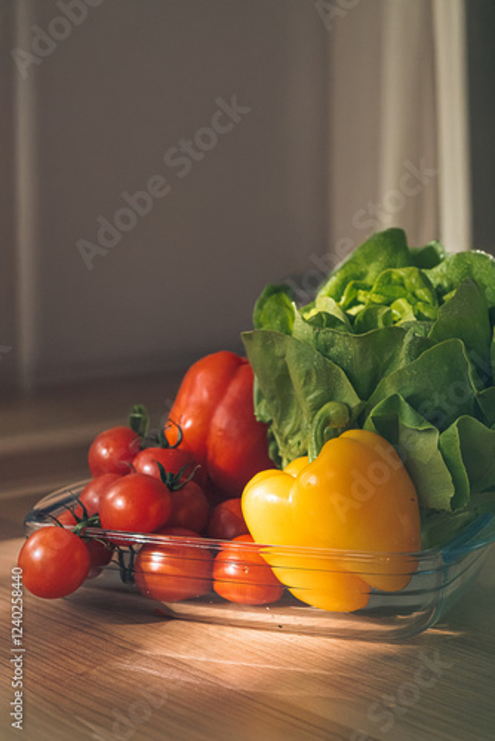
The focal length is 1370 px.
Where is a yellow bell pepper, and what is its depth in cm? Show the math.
Pixel: (338, 522)
Edges: (264, 557), (412, 485)
Apparent span = sqrt((412 - 264)**2 + (557 - 485)**2) = 165 px
Actual span ~ 7.9 cm
Distance from the camera = focal length * actual span / apparent span = 1370 * 7.9 / 165 = 65.6 cm
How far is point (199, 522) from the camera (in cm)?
73.6
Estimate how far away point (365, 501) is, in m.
0.653
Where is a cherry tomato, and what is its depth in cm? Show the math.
Pixel: (174, 569)
Edges: (135, 572), (212, 566)
Apparent span = sqrt((212 - 135)**2 + (572 - 566)**2) = 77 px
Actual span ~ 3.8 cm
Distance from the camera = focal length * actual span / apparent span = 1370 * 3.8 / 77 = 67.6 cm
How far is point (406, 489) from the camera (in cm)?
66.1
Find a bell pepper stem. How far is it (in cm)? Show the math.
Pixel: (326, 426)
Edges: (309, 457), (341, 403)
Apparent span = sqrt((341 - 309)**2 + (457 - 403)**2) = 63 px
Actual span ~ 3.1 cm
Distance from the camera = focal length * actual span / apparent span = 1370 * 3.1 / 63 = 67.4 cm
